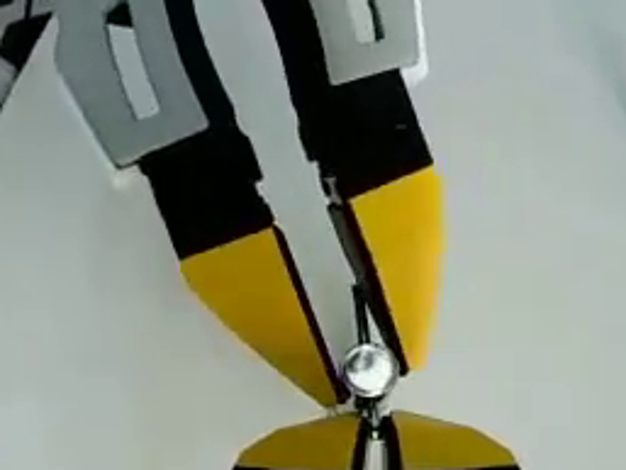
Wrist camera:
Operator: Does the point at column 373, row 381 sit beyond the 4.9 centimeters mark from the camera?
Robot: Yes.
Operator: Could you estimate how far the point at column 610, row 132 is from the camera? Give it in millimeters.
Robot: 247
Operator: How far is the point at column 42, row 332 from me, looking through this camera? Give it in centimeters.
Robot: 18.7
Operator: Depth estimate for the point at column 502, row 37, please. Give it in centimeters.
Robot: 29.4
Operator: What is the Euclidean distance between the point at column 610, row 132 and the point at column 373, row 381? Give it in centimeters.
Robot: 21.9
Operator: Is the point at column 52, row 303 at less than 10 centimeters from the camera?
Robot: No.
